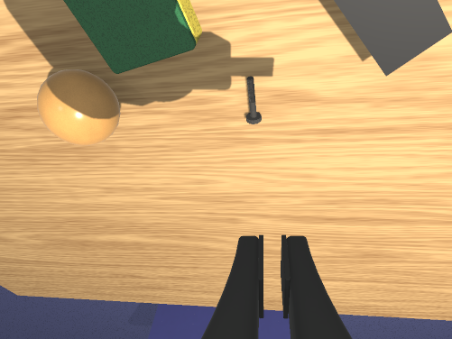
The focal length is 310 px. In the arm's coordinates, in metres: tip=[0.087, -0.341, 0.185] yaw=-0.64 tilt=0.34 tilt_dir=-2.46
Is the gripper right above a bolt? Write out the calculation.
Bolt: at (253, 113)
Where the gripper would land: (289, 17)
Offset right in the image ≈ -0.029 m
Offset up in the image ≈ -0.075 m
Image right, in the arm's axes = (cos(yaw), sin(yaw)) = (cos(-0.64), sin(-0.64)) = (0.802, -0.597)
Image up, in the arm's axes = (-sin(yaw), cos(yaw)) = (0.597, 0.802)
Move = offset right * image right + offset up * image up = -0.029 * (0.802, -0.597) + (-0.075) * (0.597, 0.802) = (-0.068, -0.043) m
Goal = tip + move = (0.087, -0.341) + (-0.068, -0.043) = (0.019, -0.384) m
Distance to move = sqrt((-0.068)^2 + (-0.043)^2) = 0.080 m
Lined up (within 0.02 m)? 0.080 >= 0.02, so no
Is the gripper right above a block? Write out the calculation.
Block: at (385, 4)
Where the gripper would land: (289, 17)
Offset right in the image ≈ 0.056 m
Offset up in the image ≈ 0.020 m
Image right, in the arm's axes = (cos(yaw), sin(yaw)) = (cos(-0.64), sin(-0.64)) = (0.802, -0.597)
Image up, in the arm's axes = (-sin(yaw), cos(yaw)) = (0.597, 0.802)
Move = offset right * image right + offset up * image up = 0.056 * (0.802, -0.597) + 0.020 * (0.597, 0.802) = (0.057, -0.017) m
Goal = tip + move = (0.087, -0.341) + (0.057, -0.017) = (0.144, -0.358) m
Distance to move = sqrt(0.057^2 + (-0.017)^2) = 0.059 m
Lined up (within 0.02 m)? 0.059 >= 0.02, so no
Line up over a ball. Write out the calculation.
Ball: at (78, 107)
Where the gripper would land: (289, 17)
Offset right in the image ≈ -0.162 m
Offset up in the image ≈ -0.045 m
Image right, in the arm's axes = (cos(yaw), sin(yaw)) = (cos(-0.64), sin(-0.64)) = (0.802, -0.597)
Image up, in the arm's axes = (-sin(yaw), cos(yaw)) = (0.597, 0.802)
Move = offset right * image right + offset up * image up = -0.162 * (0.802, -0.597) + (-0.045) * (0.597, 0.802) = (-0.157, 0.061) m
Goal = tip + move = (0.087, -0.341) + (-0.157, 0.061) = (-0.070, -0.280) m
Distance to move = sqrt((-0.157)^2 + 0.061^2) = 0.168 m
Lined up to begin with (within 0.02 m)? 0.168 >= 0.02, so no
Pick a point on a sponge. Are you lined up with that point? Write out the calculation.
Sponge: at (126, 5)
Where the gripper would land: (289, 17)
Offset right in the image ≈ -0.109 m
Offset up in the image ≈ 0.017 m
Image right, in the arm's axes = (cos(yaw), sin(yaw)) = (cos(-0.64), sin(-0.64)) = (0.802, -0.597)
Image up, in the arm's axes = (-sin(yaw), cos(yaw)) = (0.597, 0.802)
Move = offset right * image right + offset up * image up = -0.109 * (0.802, -0.597) + 0.017 * (0.597, 0.802) = (-0.077, 0.079) m
Goal = tip + move = (0.087, -0.341) + (-0.077, 0.079) = (0.010, -0.262) m
Distance to move = sqrt((-0.077)^2 + 0.079^2) = 0.110 m
Lined up (within 0.02 m)? 0.110 >= 0.02, so no
